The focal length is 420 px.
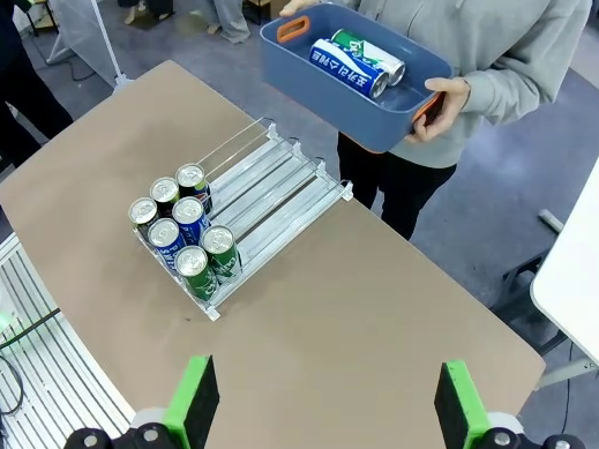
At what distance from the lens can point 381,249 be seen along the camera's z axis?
2.615 feet

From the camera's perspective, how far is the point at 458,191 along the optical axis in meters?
1.94

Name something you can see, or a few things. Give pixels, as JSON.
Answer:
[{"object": "blue bin", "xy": [332, 114]}]

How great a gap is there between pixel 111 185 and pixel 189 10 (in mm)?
2255

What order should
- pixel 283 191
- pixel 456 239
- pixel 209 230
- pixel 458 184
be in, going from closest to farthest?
1. pixel 209 230
2. pixel 283 191
3. pixel 456 239
4. pixel 458 184

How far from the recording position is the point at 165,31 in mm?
2478

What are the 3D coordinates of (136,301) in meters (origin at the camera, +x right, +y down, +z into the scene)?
(-0.309, 0.142, 0.736)

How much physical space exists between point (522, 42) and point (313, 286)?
0.58 m

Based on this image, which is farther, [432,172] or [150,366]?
[432,172]

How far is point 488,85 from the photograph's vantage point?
0.60 m

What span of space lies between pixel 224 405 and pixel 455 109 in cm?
61.6

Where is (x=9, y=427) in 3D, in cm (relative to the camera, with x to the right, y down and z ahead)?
(-67.8, 44.9, 70.7)

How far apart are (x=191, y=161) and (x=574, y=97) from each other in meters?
2.74

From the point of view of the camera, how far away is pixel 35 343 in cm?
80.9

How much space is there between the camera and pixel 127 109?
0.98 metres

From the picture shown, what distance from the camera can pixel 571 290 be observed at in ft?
2.51

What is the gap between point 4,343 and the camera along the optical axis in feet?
2.50

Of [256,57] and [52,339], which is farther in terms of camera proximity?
[256,57]
